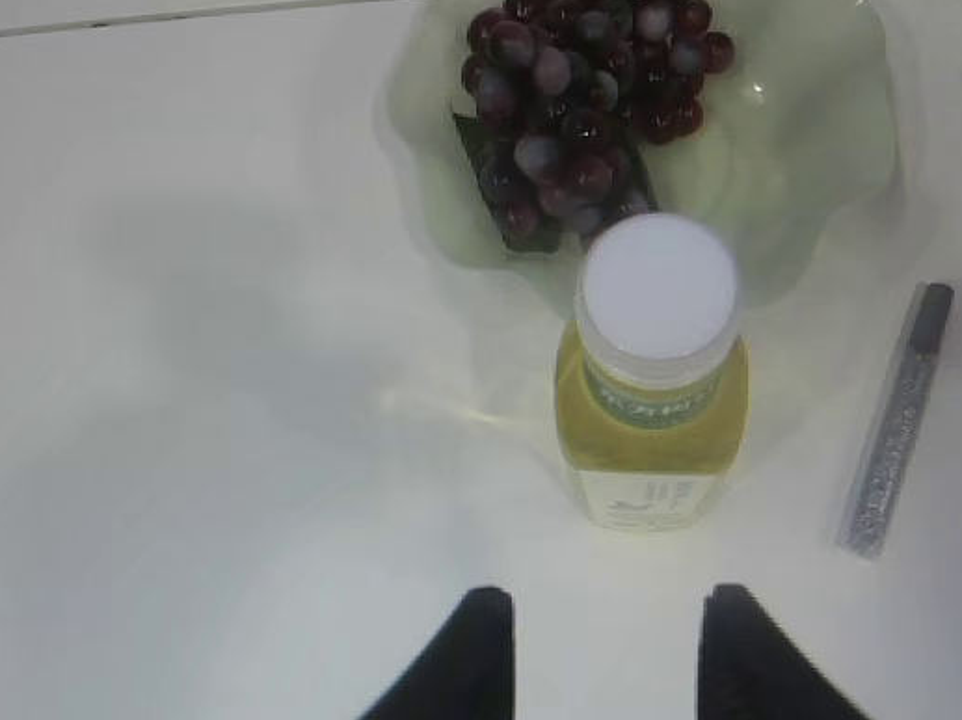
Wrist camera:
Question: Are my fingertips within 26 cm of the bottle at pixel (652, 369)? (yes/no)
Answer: yes

